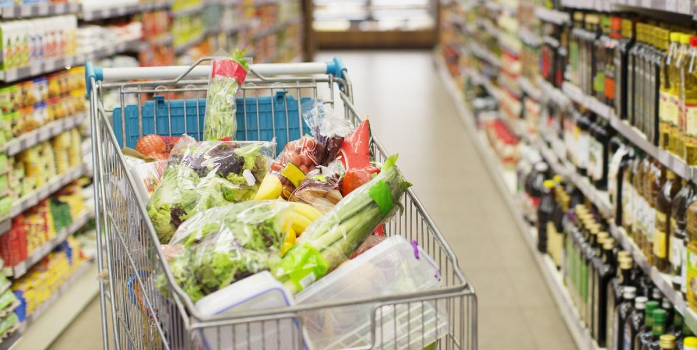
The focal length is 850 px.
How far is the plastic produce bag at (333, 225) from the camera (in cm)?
165.7
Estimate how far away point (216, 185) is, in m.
1.860
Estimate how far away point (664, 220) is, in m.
2.879
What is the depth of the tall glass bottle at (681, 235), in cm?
272.5
